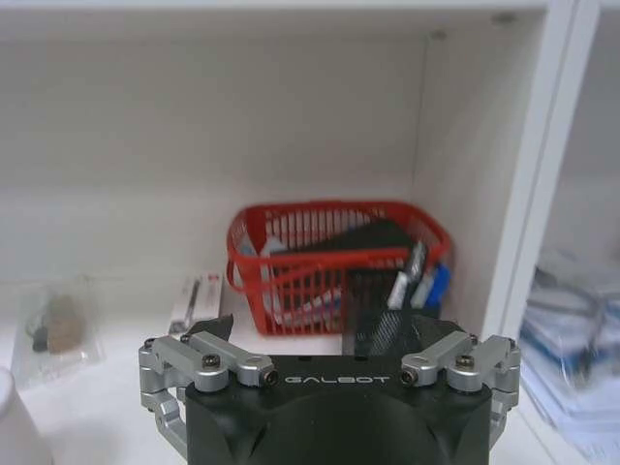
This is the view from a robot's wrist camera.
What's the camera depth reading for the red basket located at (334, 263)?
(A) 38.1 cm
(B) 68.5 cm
A
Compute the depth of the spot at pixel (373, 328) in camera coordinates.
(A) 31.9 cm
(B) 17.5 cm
A
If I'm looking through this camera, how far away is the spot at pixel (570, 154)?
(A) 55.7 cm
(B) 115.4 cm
A
